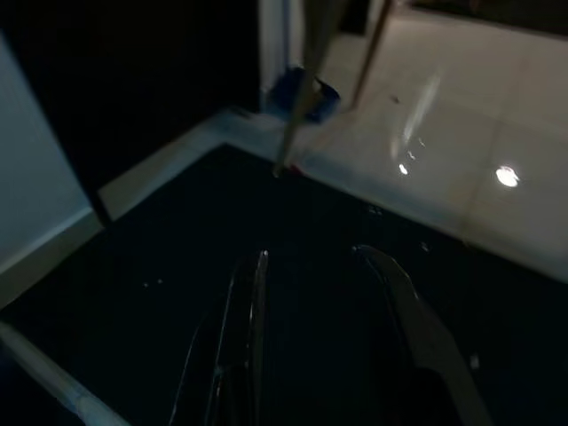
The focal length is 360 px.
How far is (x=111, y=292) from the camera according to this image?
91.7 centimetres

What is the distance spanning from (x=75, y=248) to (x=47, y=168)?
0.831ft

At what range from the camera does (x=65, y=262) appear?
3.201 feet

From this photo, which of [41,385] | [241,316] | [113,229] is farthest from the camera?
[113,229]

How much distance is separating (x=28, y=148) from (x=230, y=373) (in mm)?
950

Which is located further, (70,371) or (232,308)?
(70,371)

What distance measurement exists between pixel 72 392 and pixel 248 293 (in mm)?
897

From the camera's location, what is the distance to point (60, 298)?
905 millimetres

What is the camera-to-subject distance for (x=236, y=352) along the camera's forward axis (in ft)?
0.219

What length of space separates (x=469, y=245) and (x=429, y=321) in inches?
42.96

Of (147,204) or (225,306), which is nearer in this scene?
(225,306)

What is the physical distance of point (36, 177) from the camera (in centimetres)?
84.7

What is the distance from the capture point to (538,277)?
38.12 inches

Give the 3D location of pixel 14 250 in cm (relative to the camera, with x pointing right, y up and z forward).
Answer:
(-66.2, -10.3, 87.9)

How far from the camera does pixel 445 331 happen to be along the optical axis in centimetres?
8.7

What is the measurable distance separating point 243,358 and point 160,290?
92.6 centimetres

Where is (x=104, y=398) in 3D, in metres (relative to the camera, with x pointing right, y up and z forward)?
(-0.381, -0.402, 0.758)

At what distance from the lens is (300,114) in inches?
42.13

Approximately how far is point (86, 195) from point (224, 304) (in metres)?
1.035

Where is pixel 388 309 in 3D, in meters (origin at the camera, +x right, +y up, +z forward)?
(0.023, -0.022, 0.080)

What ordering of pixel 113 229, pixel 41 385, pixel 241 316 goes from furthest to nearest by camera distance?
1. pixel 113 229
2. pixel 41 385
3. pixel 241 316

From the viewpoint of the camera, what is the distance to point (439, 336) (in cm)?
7.2
